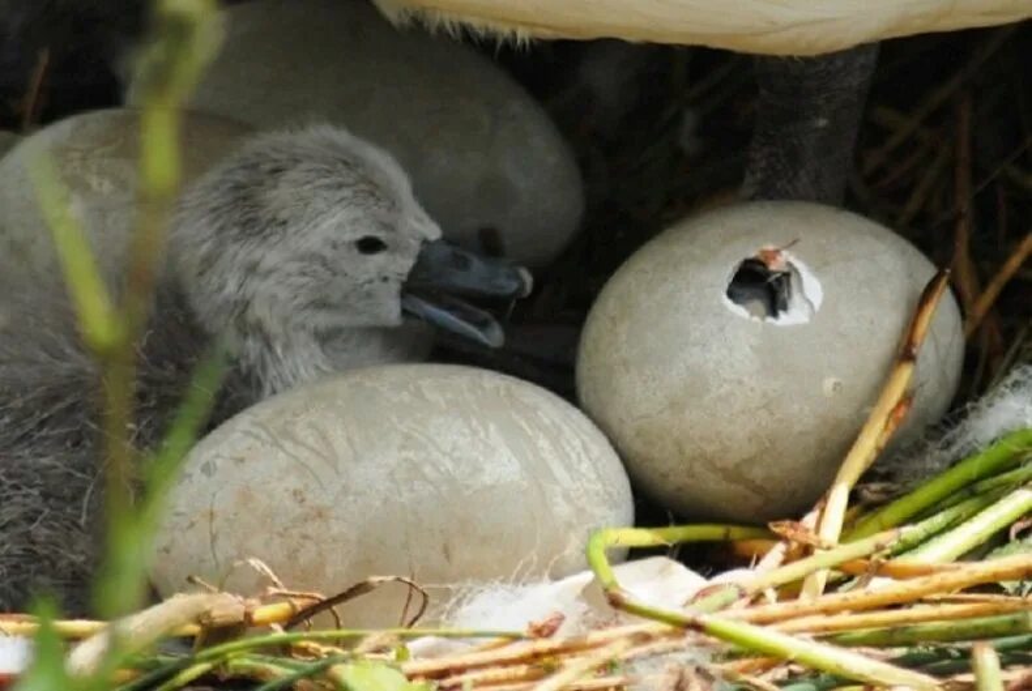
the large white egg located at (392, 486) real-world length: 106 millimetres
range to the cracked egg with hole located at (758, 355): 651 millimetres
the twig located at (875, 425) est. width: 7 millimetres
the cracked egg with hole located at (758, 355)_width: 76 millimetres
